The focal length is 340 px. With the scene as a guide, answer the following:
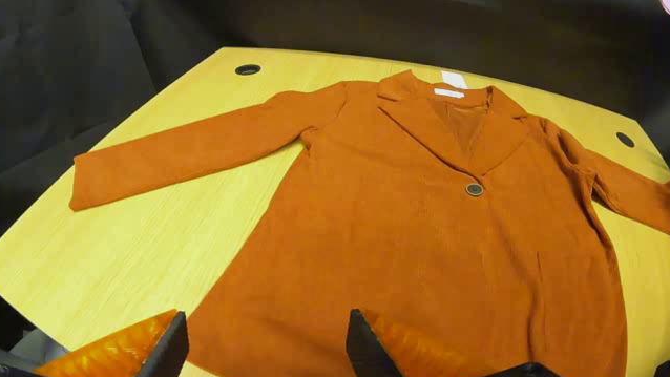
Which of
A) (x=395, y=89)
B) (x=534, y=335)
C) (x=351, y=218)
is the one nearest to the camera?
(x=534, y=335)

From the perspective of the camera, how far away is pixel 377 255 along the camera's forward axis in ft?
1.038

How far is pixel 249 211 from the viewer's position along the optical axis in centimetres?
35.8

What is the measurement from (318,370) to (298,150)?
30.6 centimetres

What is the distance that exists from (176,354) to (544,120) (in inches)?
24.77

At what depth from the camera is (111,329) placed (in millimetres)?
234

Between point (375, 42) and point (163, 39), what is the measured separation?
532mm

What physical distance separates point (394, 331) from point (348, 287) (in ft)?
0.560

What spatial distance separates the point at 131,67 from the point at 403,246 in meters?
0.825

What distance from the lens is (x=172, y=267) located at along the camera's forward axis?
295 millimetres

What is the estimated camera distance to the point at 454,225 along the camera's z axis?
34.3cm

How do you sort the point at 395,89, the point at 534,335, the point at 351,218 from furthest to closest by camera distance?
the point at 395,89
the point at 351,218
the point at 534,335

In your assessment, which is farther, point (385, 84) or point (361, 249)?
point (385, 84)

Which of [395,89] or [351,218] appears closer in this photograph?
[351,218]

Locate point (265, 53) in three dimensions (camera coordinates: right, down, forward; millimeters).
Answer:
(-152, -358, 709)

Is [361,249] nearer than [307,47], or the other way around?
[361,249]

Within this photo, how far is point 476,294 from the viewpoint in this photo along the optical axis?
28.4cm

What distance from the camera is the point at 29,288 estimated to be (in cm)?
23.9

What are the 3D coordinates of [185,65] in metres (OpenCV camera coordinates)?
(-0.384, -0.373, 0.767)

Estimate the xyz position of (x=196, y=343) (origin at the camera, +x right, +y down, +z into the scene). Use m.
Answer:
(-0.109, 0.150, 0.236)

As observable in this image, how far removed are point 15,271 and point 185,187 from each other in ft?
0.841

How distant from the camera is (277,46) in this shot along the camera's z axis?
2.357 feet

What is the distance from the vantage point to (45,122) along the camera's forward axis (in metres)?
0.598
